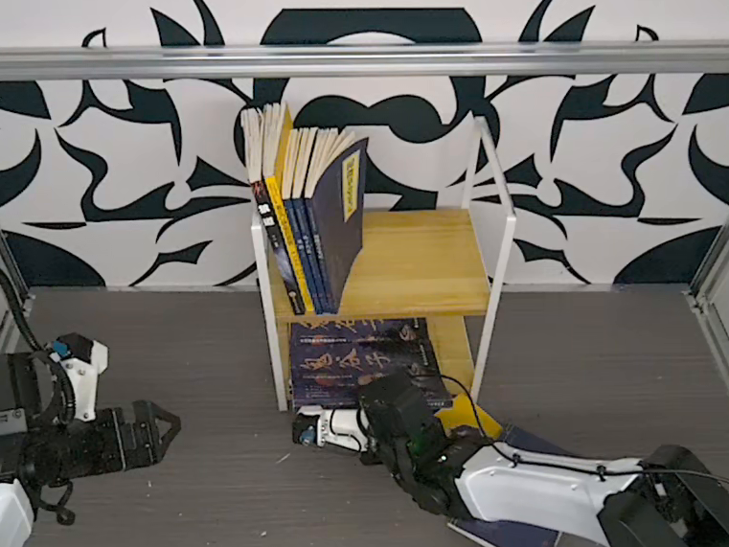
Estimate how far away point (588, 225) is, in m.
1.198
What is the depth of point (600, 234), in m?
1.218
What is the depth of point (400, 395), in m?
0.729
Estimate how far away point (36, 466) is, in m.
0.602
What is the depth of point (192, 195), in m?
1.149
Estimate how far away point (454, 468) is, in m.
0.696
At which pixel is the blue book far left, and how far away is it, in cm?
(310, 169), 82.2 cm
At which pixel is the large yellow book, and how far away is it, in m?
(275, 183), 0.778 m
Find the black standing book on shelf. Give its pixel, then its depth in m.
(258, 156), 0.792 m
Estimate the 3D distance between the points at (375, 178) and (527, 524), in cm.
65.0
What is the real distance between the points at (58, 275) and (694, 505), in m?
1.059
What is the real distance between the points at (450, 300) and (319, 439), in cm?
25.4
